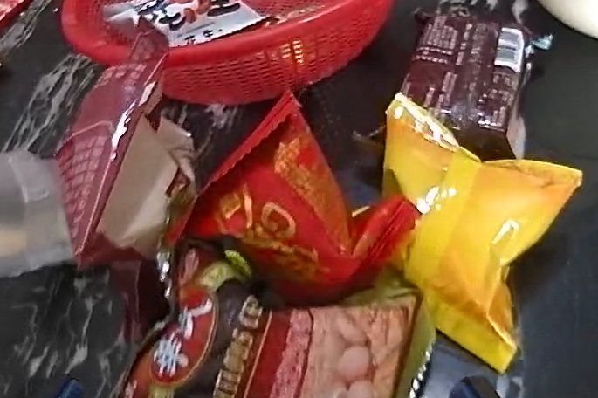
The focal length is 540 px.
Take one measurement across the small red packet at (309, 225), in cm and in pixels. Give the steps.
Actual span ~ 5.5 cm
Opposite edges: (230, 156), (373, 281)
Span in the image = sqrt((373 - 230)**2 + (281 - 156)**2) = 190 px
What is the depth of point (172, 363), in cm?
12.8
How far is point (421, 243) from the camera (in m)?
0.154
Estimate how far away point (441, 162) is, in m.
0.164
